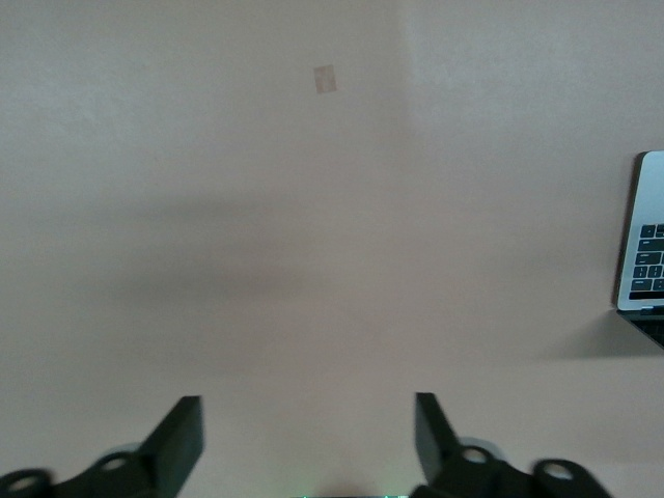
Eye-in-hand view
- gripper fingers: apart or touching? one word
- Apart
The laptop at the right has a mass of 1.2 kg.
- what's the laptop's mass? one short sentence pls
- The laptop's mass is 1.2 kg.
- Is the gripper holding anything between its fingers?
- No, there's nothing between the fingers.
- What's the camera's distance to pixel (578, 143) in millimetres?
- The depth is 482 mm.
- Judging by depth only, is the laptop at (645, 249) nearer to the viewer than pixel (427, 438)?
- No
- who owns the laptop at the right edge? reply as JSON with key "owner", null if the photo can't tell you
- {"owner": null}
